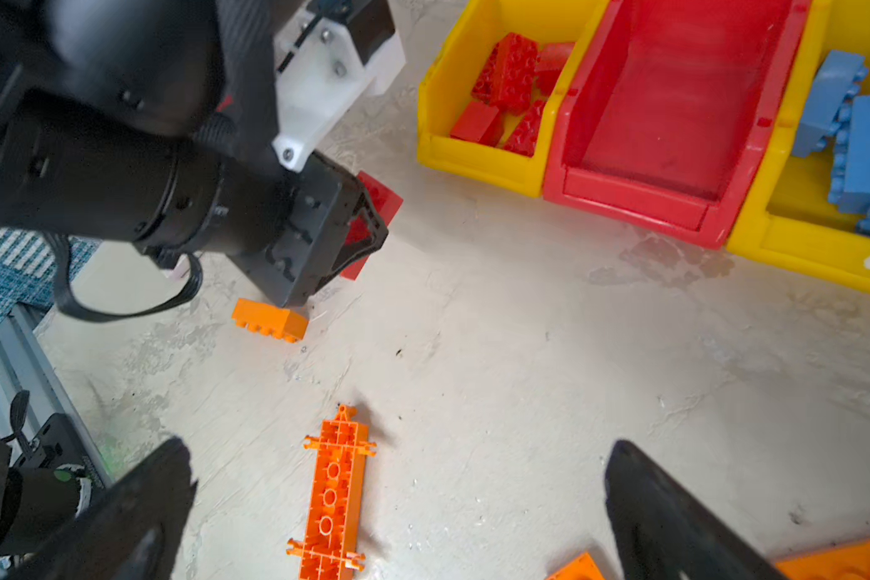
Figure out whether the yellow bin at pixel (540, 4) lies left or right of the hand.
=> right
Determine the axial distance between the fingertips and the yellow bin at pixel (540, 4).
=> 380mm ahead.
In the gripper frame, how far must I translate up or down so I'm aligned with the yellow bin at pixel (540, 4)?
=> The yellow bin at pixel (540, 4) is 91mm up.
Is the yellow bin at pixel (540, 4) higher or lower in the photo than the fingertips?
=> In the photo, the yellow bin at pixel (540, 4) appears higher than the fingertips.
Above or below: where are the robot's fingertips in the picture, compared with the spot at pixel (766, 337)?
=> The robot's fingertips appear below the spot at pixel (766, 337) in the picture.
